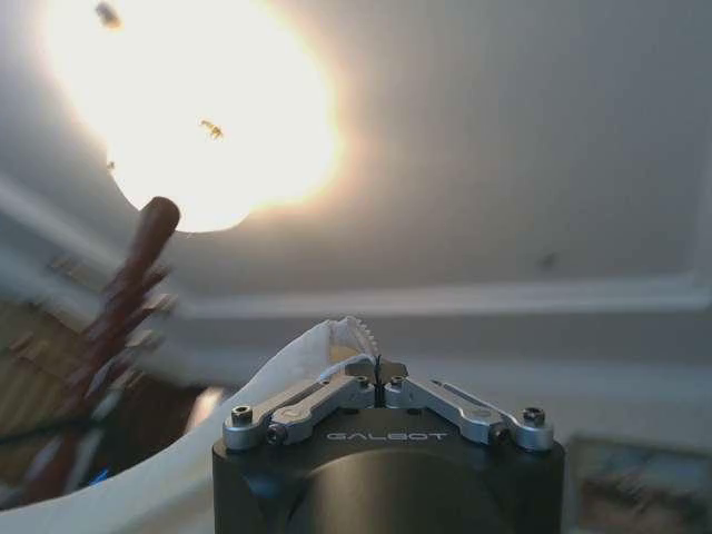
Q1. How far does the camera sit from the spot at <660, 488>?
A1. 2.64 meters

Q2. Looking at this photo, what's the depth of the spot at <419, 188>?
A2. 2.06 meters

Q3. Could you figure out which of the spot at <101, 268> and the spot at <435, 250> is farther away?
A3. the spot at <101, 268>

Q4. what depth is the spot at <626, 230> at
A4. 2.00 meters

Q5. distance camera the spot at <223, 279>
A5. 3.56 meters

